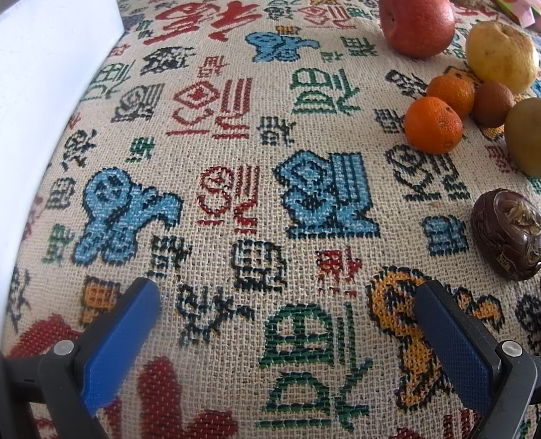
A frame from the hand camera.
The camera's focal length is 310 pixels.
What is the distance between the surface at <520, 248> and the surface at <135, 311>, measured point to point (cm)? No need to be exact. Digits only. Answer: 15
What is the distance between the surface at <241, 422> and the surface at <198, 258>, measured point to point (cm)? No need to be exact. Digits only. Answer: 7
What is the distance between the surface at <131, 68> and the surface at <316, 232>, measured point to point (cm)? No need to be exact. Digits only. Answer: 21
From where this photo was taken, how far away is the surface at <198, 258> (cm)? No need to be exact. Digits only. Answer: 12
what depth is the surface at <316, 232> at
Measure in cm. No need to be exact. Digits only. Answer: 13
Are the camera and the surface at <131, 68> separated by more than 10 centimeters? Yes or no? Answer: yes
